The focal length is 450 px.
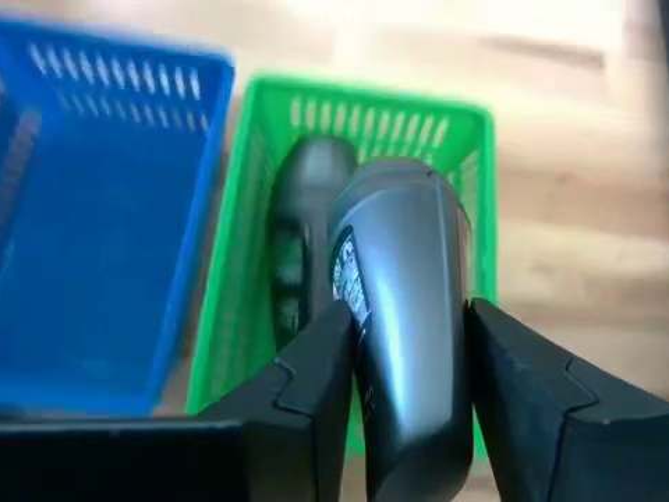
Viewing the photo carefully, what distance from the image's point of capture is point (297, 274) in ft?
0.641

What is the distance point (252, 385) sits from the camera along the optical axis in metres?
0.067

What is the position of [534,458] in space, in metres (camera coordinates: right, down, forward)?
(0.031, 0.032, 0.067)

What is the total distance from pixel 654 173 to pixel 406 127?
17.3cm

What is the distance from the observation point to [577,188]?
261 mm

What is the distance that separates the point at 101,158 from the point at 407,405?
0.739 feet

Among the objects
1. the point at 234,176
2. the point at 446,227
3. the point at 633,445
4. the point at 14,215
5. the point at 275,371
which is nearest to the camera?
the point at 633,445

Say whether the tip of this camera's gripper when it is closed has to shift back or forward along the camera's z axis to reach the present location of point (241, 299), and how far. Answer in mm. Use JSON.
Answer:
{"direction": "forward", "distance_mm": 87}

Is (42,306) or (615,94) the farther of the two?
(615,94)

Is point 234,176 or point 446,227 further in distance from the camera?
point 234,176

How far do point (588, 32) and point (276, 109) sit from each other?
0.234 meters

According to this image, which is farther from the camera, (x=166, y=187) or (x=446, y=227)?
(x=166, y=187)

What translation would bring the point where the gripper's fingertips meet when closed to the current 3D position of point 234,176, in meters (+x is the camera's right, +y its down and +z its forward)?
(-0.060, -0.049, 0.081)

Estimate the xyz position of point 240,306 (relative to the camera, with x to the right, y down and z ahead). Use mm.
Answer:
(-39, 23, 194)

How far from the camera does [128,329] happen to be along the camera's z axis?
0.734ft

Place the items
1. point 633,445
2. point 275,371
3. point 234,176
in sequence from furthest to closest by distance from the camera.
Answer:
point 234,176
point 275,371
point 633,445

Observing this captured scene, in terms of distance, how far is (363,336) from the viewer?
94 millimetres

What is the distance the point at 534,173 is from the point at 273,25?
0.600 ft

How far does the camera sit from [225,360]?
18.1 cm

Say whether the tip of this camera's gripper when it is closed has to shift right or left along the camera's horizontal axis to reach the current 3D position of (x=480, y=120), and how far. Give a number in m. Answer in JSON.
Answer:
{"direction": "right", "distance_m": 0.047}

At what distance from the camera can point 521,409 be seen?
70 mm

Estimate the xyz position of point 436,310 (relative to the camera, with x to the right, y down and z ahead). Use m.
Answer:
(0.021, 0.012, 0.091)

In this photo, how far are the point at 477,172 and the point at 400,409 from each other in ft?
0.487

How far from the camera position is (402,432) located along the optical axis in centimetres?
8.3

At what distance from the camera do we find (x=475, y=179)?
0.207m

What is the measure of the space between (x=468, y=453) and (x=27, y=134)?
0.250 meters

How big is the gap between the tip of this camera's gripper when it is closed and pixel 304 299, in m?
0.091
